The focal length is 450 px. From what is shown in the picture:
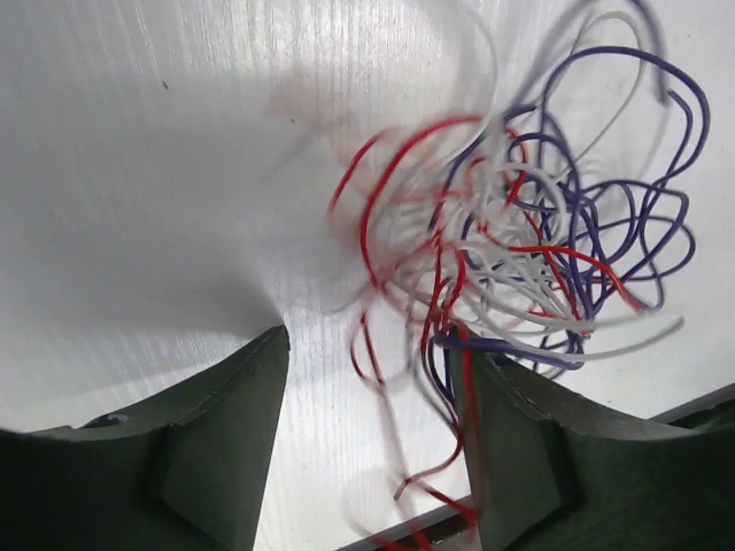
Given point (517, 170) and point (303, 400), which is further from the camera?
point (303, 400)

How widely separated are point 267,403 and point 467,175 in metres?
0.089

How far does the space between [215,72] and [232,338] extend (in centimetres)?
7.7

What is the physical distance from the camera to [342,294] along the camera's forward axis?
148 millimetres

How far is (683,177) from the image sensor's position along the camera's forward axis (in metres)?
0.180

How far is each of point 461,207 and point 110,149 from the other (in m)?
0.097

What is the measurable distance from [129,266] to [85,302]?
1.5 centimetres

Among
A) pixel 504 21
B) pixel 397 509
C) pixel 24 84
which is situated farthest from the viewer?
pixel 397 509

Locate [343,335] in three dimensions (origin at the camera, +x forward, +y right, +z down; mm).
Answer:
(158, -9, 19)

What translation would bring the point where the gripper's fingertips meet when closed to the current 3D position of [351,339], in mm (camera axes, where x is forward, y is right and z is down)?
(11, -5, 3)

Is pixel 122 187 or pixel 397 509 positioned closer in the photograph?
pixel 122 187

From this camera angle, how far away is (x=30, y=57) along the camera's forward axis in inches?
3.48

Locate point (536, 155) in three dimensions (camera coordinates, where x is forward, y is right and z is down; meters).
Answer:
(0.144, 0.054, -0.041)

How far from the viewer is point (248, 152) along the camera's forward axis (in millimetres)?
113

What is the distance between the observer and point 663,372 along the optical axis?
26.7 cm

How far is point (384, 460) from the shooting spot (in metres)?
0.209

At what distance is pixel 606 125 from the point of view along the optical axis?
0.151 meters

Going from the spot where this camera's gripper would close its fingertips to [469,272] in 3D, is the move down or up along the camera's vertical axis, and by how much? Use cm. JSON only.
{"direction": "up", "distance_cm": 2.1}

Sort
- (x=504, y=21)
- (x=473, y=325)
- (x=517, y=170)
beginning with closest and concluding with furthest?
(x=504, y=21) → (x=517, y=170) → (x=473, y=325)

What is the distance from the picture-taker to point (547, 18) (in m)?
0.123

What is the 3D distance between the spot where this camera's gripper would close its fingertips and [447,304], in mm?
30

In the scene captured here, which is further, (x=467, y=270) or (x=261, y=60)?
(x=467, y=270)

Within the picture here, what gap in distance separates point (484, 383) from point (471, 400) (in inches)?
0.52

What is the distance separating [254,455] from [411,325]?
7.9 cm

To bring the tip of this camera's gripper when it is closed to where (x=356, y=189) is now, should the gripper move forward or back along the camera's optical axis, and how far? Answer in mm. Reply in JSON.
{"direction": "back", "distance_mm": 20}

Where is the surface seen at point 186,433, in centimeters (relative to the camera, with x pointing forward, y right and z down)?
(6.8, -2.8, 2.3)

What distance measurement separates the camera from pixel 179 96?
0.332 ft
